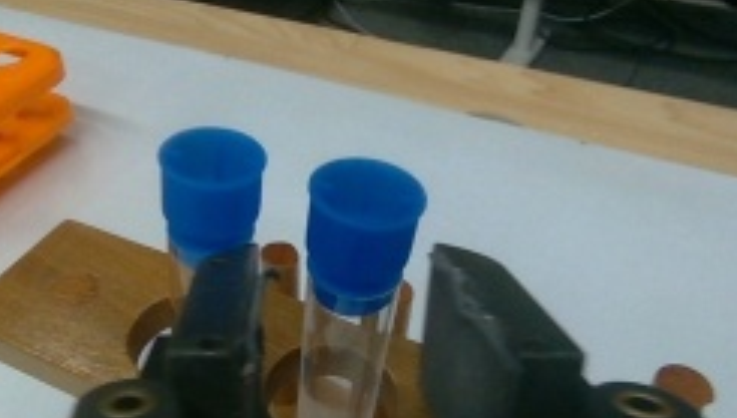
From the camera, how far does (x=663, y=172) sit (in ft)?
1.024

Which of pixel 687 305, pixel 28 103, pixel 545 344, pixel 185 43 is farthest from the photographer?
pixel 185 43

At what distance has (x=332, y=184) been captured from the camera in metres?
0.090

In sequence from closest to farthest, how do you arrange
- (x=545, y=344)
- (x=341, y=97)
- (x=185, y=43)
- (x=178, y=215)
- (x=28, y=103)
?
(x=545, y=344)
(x=178, y=215)
(x=28, y=103)
(x=341, y=97)
(x=185, y=43)

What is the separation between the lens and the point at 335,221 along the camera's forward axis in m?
0.087

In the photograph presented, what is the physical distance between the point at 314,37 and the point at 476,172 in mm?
196

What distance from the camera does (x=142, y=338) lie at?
12.2cm

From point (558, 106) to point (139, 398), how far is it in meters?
0.359

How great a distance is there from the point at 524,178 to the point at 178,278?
0.768 ft

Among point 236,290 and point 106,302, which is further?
point 106,302

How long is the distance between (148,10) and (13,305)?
0.405 metres

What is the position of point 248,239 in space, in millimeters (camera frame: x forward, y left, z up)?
(89, 17, -4)

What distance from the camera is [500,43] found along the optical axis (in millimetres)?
1790

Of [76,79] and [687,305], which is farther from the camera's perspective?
[76,79]

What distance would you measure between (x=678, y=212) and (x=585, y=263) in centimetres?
5.5

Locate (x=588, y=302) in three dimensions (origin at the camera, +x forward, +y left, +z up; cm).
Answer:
(24.8, -7.9, -3.4)

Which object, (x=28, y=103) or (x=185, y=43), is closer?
(x=28, y=103)

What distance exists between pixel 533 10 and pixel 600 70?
226 mm

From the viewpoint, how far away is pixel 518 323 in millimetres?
76

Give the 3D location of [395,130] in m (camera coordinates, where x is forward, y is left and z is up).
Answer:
(0.331, -0.012, 0.038)

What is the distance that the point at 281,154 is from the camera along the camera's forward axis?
0.311m

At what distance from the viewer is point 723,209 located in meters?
0.294

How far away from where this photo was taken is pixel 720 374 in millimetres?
226
